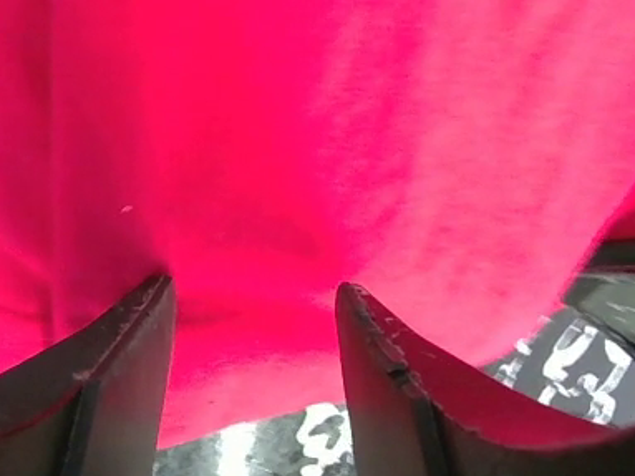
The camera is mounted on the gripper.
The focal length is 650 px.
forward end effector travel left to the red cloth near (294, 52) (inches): 1.4
